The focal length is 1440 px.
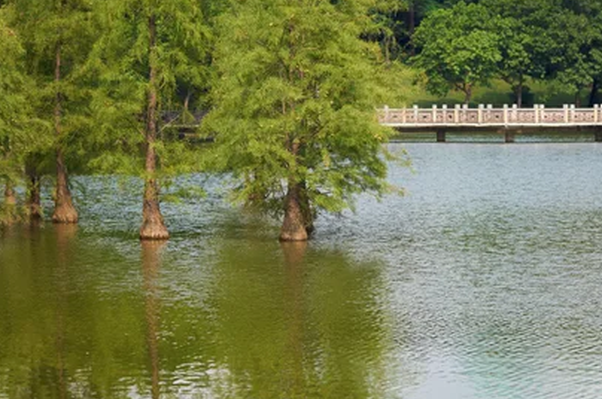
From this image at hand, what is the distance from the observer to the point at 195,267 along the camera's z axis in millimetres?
35550

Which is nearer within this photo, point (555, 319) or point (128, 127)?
point (555, 319)

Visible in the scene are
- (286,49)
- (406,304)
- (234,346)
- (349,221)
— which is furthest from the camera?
(349,221)

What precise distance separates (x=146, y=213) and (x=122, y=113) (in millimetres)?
3001

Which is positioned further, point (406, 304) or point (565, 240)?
point (565, 240)

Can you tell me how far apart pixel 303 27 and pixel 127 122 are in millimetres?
6131

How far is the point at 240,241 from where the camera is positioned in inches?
1625

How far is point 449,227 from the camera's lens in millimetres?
45921

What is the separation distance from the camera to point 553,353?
2437 cm

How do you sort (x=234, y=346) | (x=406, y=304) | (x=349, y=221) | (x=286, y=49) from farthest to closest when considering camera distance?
(x=349, y=221)
(x=286, y=49)
(x=406, y=304)
(x=234, y=346)

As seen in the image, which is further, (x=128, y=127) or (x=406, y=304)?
(x=128, y=127)

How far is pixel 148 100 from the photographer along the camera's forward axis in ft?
136

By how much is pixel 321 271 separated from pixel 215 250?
533 centimetres

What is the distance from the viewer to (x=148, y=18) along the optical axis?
134 feet

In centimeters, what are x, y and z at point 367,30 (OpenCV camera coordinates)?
(189, -481, 4084)

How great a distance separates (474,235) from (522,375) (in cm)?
2076

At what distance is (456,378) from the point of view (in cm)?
2243

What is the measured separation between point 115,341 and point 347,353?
4303 millimetres

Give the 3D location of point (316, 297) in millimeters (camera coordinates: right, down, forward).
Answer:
(336, 2100, 30848)

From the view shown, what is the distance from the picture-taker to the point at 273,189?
134 ft

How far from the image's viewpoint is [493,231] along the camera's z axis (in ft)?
146

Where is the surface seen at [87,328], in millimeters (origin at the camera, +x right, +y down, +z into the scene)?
(-4026, 2429, 27140)

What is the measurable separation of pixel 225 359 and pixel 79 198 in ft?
108
